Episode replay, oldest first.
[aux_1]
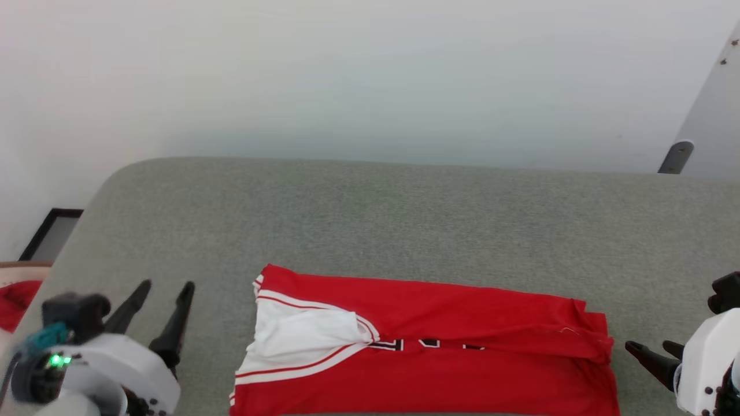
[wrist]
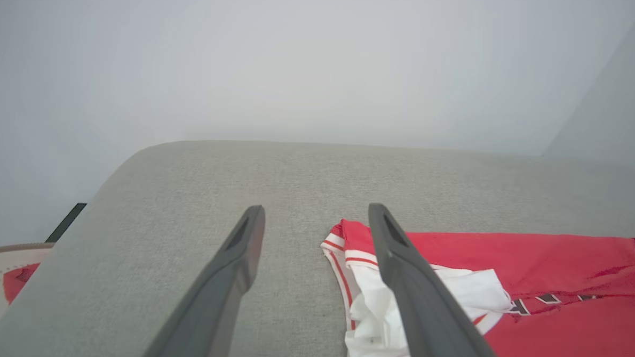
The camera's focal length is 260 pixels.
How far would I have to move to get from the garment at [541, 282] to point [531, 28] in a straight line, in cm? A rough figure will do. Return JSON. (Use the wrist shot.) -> {"estimate_cm": 54}
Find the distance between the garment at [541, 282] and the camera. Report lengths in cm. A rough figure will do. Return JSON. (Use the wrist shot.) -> {"estimate_cm": 27}
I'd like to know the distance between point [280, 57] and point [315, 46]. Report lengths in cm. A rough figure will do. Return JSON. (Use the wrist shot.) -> {"estimate_cm": 7}
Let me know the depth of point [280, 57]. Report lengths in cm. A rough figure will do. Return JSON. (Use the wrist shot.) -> {"estimate_cm": 53}
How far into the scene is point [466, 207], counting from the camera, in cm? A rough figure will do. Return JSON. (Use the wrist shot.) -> {"estimate_cm": 36}
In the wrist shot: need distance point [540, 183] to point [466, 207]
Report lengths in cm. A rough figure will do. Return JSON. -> {"estimate_cm": 18}
